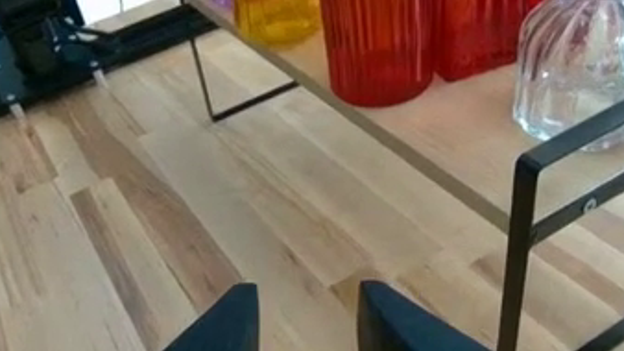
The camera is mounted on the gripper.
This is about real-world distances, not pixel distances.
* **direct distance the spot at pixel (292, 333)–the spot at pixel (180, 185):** 20.8 centimeters
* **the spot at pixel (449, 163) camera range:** 29.7 centimeters
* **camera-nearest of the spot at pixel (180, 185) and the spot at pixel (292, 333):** the spot at pixel (292, 333)
